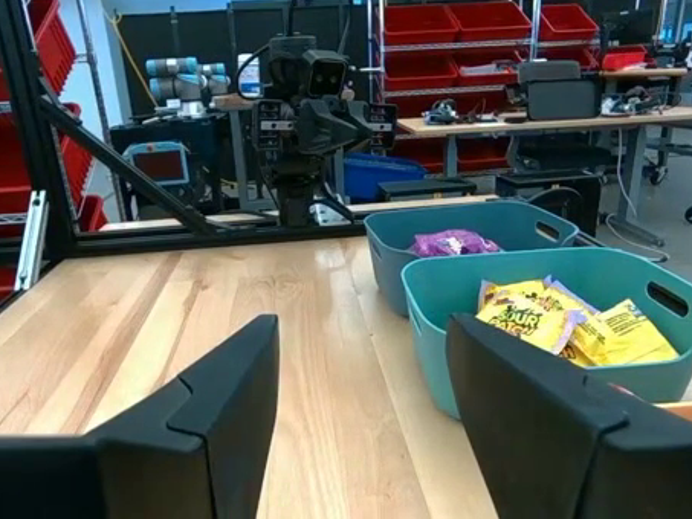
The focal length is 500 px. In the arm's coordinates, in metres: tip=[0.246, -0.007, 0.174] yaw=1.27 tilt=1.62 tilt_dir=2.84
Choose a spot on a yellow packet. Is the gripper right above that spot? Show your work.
Yellow packet: pixel (544, 327)
Where the gripper would land: below the picture
Offset right in the picture ≈ 0.156 m
Offset up in the picture ≈ 0.241 m
Picture right, in the arm's axes = (cos(yaw), sin(yaw)) = (cos(1.27), sin(1.27)) = (0.296, 0.955)
Picture up, in the arm's axes = (-sin(yaw), cos(yaw)) = (-0.955, 0.296)
Move = offset right · picture right + offset up · picture up = 0.156 · (0.296, 0.955) + 0.241 · (-0.955, 0.296) = (-0.184, 0.220) m
Target = tip + move = (0.246, -0.007) + (-0.184, 0.220) = (0.062, 0.213) m
Length of the move = √((-0.184)² + 0.220²) = 0.287 m
Lined up (within 0.02 m)? 0.287 ≥ 0.02, so no
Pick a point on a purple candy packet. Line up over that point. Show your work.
Purple candy packet: pixel (448, 243)
Where the gripper would land: below the picture
Offset right in the picture ≈ 0.123 m
Offset up in the picture ≈ 0.401 m
Picture right, in the arm's axes = (cos(yaw), sin(yaw)) = (cos(1.27), sin(1.27)) = (0.296, 0.955)
Picture up, in the arm's axes = (-sin(yaw), cos(yaw)) = (-0.955, 0.296)
Move = offset right · picture right + offset up · picture up = 0.123 · (0.296, 0.955) + 0.401 · (-0.955, 0.296) = (-0.347, 0.236) m
Target = tip + move = (0.246, -0.007) + (-0.347, 0.236) = (-0.101, 0.229) m
Length of the move = √((-0.347)² + 0.236²) = 0.420 m
Lined up to begin with (within 0.02 m)? 0.420 ≥ 0.02, so no
